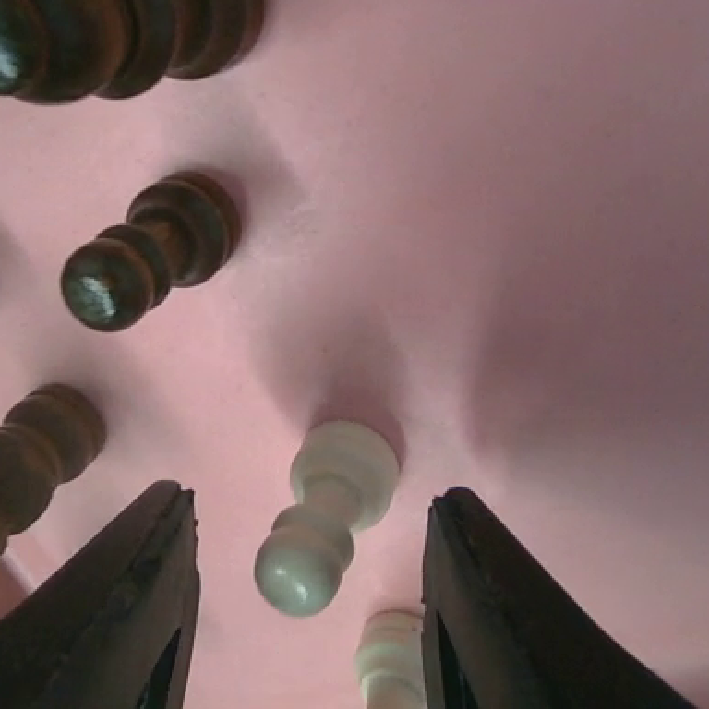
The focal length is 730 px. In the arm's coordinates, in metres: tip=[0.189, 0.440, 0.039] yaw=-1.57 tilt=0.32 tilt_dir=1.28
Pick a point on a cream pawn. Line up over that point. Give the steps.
Cream pawn: pixel (325, 528)
Spot straight below the gripper: (317, 524)
Gap right in the image ≈ 0.001 m
Gap up in the image ≈ 0.001 m
Image right, in the arm's axes = (cos(yaw), sin(yaw)) = (cos(-1.57), sin(-1.57)) = (0.001, -1.000)
Image up, in the arm's axes = (-sin(yaw), cos(yaw)) = (1.000, 0.001)
Move = gap right × image right + gap up × image up = 0.001 × (0.001, -1.000) + 0.001 × (1.000, 0.001) = (0.001, -0.001) m
Goal = tip + move = (0.189, 0.440) + (0.001, -0.001) = (0.190, 0.439) m
Length of the move = √(0.001² + (-0.001)²) = 0.001 m
Already lined up (within 0.02 m)? 0.001 < 0.02, so yes
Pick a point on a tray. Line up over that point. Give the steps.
Tray: pixel (678, 104)
Spot straight below the gripper: (317, 524)
Gap right in the image ≈ 0.036 m
Gap up in the image ≈ 0.054 m
Image right, in the arm's axes = (cos(yaw), sin(yaw)) = (cos(-1.57), sin(-1.57)) = (0.001, -1.000)
Image up, in the arm's axes = (-sin(yaw), cos(yaw)) = (1.000, 0.001)
Move = gap right × image right + gap up × image up = 0.036 × (0.001, -1.000) + 0.054 × (1.000, 0.001) = (0.054, -0.036) m
Goal = tip + move = (0.189, 0.440) + (0.054, -0.036) = (0.243, 0.404) m
Length of the move = √(0.054² + (-0.036)²) = 0.065 m
Already lined up (within 0.02 m)? 0.065 ≥ 0.02, so no
